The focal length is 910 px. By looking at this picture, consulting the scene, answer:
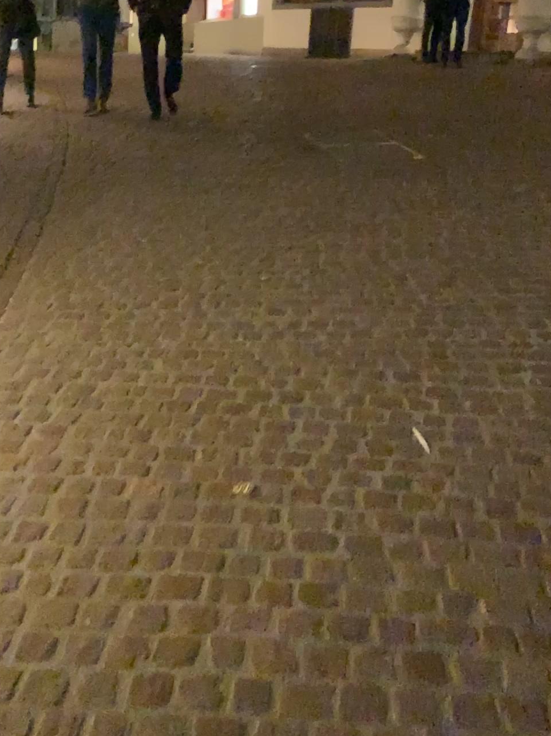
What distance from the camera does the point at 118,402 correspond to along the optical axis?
3.05 meters

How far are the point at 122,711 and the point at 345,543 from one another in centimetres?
76

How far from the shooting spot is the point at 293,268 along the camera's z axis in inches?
173

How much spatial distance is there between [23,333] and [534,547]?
2.16 m

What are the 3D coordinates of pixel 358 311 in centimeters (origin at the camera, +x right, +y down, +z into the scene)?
(35, -24, 388)

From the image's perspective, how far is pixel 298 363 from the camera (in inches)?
133

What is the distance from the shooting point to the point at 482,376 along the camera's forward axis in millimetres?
3327

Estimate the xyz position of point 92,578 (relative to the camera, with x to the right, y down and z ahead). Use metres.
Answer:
(-0.44, 0.51, 2.19)

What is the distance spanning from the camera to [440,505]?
2.51 metres

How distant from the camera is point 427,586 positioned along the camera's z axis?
218 centimetres

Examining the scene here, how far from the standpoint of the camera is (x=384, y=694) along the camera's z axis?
186 centimetres

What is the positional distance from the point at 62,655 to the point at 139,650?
0.17m

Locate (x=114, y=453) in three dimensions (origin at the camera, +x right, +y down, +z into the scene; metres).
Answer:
(-0.49, 0.26, 2.73)

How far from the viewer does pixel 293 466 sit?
2684 mm

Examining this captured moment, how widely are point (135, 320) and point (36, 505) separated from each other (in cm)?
139

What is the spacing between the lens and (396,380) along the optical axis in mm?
3267
